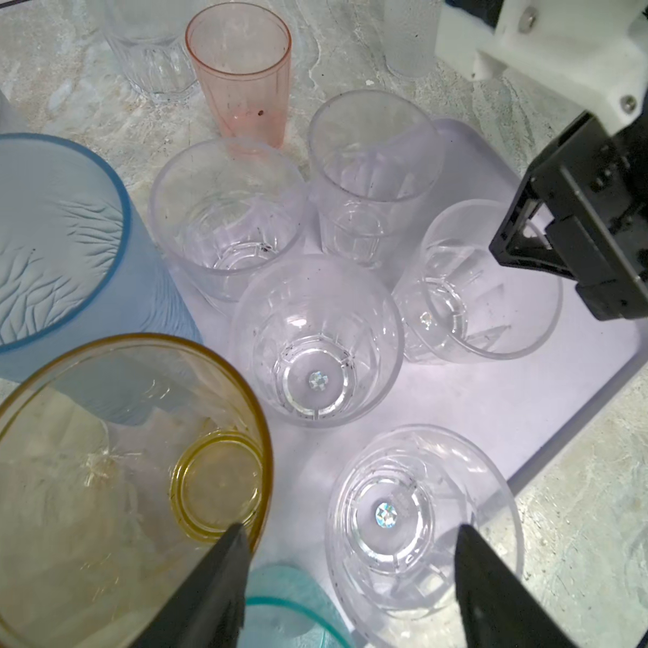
Robot, is the frosted tumbler at (237, 36) under 20 cm from your finger tips? Yes or no?
Answer: No.
need to line the fingers up with the tray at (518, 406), which way, left or right?
Answer: Aligning the TCP with the tray requires a shift to the right.
how much further forward from the jaw tips to the tray
Give it in centimetres.
Answer: The remaining forward travel before the fingers are even with the tray is 15.4 cm.
